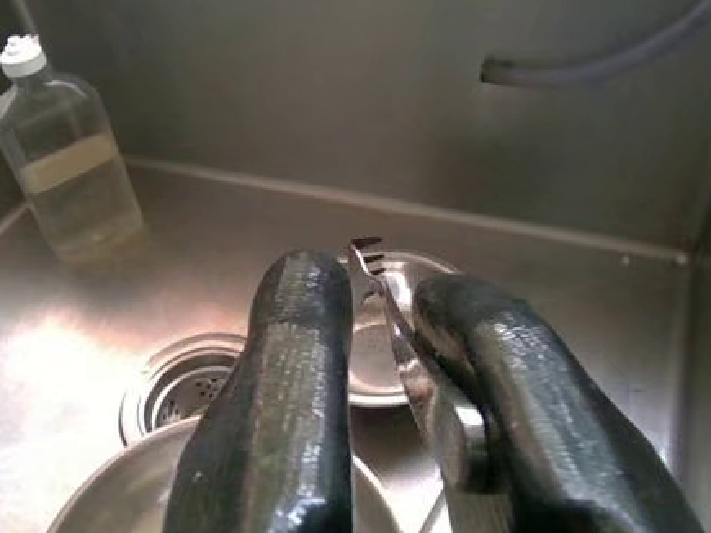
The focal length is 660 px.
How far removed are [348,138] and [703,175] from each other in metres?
0.232

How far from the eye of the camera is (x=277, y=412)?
0.199 ft

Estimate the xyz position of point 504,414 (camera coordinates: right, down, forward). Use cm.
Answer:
(1.5, 1.4, 6.5)

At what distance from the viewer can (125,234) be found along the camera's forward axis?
52.5cm

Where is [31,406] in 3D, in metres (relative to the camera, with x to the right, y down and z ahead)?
(-0.215, 0.093, 0.422)

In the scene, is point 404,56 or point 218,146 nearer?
point 404,56

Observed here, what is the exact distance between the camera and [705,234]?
398mm

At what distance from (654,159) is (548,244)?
90mm

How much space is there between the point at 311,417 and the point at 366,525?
271mm

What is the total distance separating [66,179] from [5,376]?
15.1 cm

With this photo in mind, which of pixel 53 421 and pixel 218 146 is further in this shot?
pixel 218 146

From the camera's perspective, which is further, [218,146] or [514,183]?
[218,146]

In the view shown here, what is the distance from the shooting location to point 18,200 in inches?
21.85

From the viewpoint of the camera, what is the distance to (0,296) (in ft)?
1.641

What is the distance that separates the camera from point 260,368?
0.216ft

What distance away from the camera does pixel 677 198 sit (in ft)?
1.413

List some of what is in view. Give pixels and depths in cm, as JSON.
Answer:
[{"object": "drain", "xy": [182, 381], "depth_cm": 43.5}]

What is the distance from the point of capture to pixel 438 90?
0.440 meters
